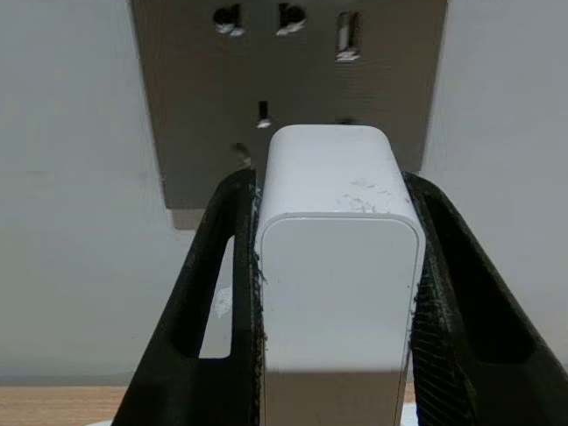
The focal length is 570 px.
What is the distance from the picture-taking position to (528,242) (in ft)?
0.78

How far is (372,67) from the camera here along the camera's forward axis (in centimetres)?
17.8

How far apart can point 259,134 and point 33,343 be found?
157mm

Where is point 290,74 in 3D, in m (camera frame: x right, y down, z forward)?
(0.002, -0.044, 0.180)

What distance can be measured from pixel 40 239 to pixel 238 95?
0.347 ft

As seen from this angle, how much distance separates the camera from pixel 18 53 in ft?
0.60

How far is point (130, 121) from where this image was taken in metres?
0.20

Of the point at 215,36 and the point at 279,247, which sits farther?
the point at 215,36

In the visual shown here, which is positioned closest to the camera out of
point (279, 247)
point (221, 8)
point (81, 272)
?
point (279, 247)

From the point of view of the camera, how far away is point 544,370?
0.265 feet

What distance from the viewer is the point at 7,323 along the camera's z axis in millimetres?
256

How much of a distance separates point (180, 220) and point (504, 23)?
5.27 inches

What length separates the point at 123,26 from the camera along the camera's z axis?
7.03 inches

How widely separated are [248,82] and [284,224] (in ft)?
0.32

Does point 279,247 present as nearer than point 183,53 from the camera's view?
Yes

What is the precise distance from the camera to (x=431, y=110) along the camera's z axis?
0.648ft

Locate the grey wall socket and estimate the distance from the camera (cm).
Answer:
(287, 58), 17.6 cm

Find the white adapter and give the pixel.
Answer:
(339,284)

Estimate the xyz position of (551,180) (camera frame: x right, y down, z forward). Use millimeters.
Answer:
(104, -13, 220)
